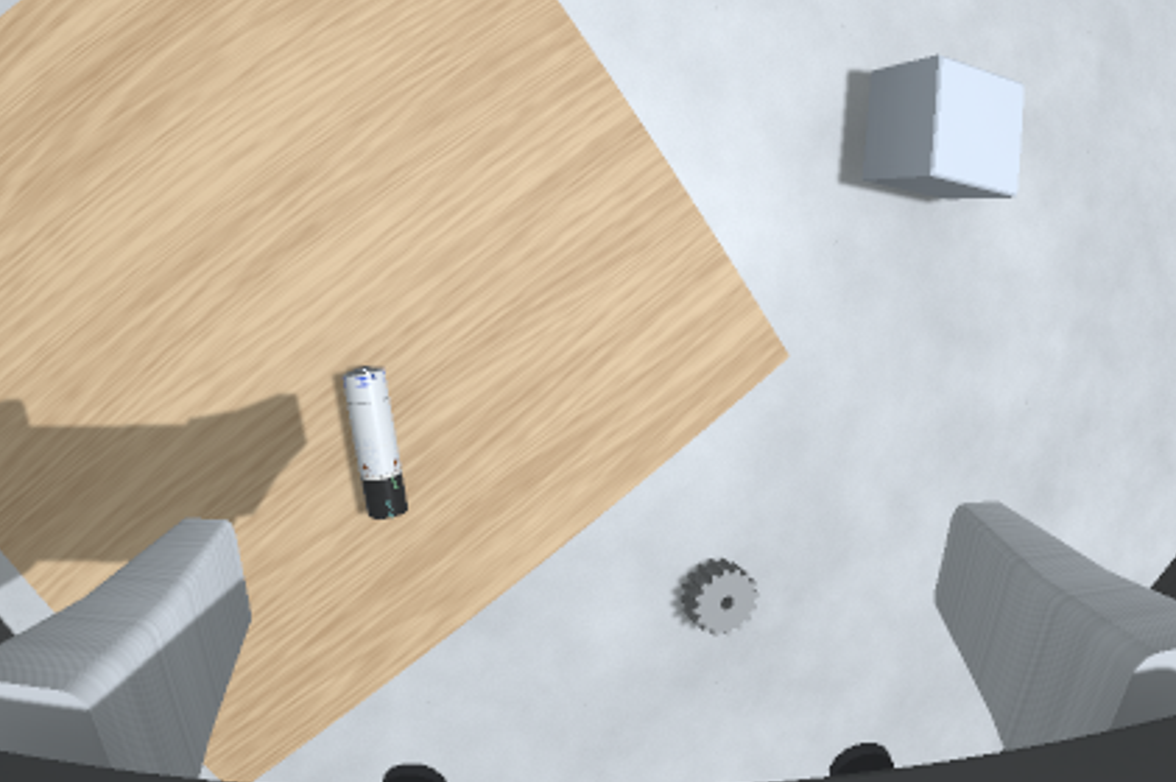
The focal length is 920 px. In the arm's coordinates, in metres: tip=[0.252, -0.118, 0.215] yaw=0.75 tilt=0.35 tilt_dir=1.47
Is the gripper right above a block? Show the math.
Block: pixel (945, 129)
Where the gripper would land: (400, 360)
Gap right in the picture ≈ 0.193 m
Gap up in the picture ≈ 0.081 m
Picture right, in the arm's axes = (cos(yaw), sin(yaw)) = (cos(0.75), sin(0.75)) = (0.732, 0.682)
Picture up, in the arm's axes = (-sin(yaw), cos(yaw)) = (-0.682, 0.732)
Move = gap right · picture right + gap up · picture up = 0.193 · (0.732, 0.682) + 0.081 · (-0.682, 0.732) = (0.086, 0.191) m
New position = tip + move = (0.252, -0.118) + (0.086, 0.191) = (0.338, 0.073) m
Length of the move = √(0.086² + 0.191²) = 0.209 m
Lined up (within 0.02 m)? 0.209 ≥ 0.02, so no
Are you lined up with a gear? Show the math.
Gear: pixel (719, 596)
Where the gripper would land: (400, 360)
Gap right in the picture ≈ 0.115 m
Gap up in the picture ≈ -0.096 m
Picture right, in the arm's axes = (cos(yaw), sin(yaw)) = (cos(0.75), sin(0.75)) = (0.732, 0.682)
Picture up, in the arm's axes = (-sin(yaw), cos(yaw)) = (-0.682, 0.732)
Move = gap right · picture right + gap up · picture up = 0.115 · (0.732, 0.682) + (-0.096) · (-0.682, 0.732) = (0.150, 0.008) m
New position = tip + move = (0.252, -0.118) + (0.150, 0.008) = (0.402, -0.110) m
Length of the move = √(0.150² + 0.008²) = 0.150 m
Lined up (within 0.02 m)? 0.150 ≥ 0.02, so no
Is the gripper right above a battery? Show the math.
Battery: pixel (375, 442)
Where the gripper would land: (400, 360)
Gap right in the picture ≈ -0.011 m
Gap up in the picture ≈ -0.025 m
Picture right, in the arm's axes = (cos(yaw), sin(yaw)) = (cos(0.75), sin(0.75)) = (0.732, 0.682)
Picture up, in the arm's axes = (-sin(yaw), cos(yaw)) = (-0.682, 0.732)
Move = gap right · picture right + gap up · picture up = -0.011 · (0.732, 0.682) + (-0.025) · (-0.682, 0.732) = (0.009, -0.026) m
New position = tip + move = (0.252, -0.118) + (0.009, -0.026) = (0.261, -0.144) m
Length of the move = √(0.009² + (-0.026)²) = 0.028 m
Lined up (within 0.02 m)? 0.028 ≥ 0.02, so no
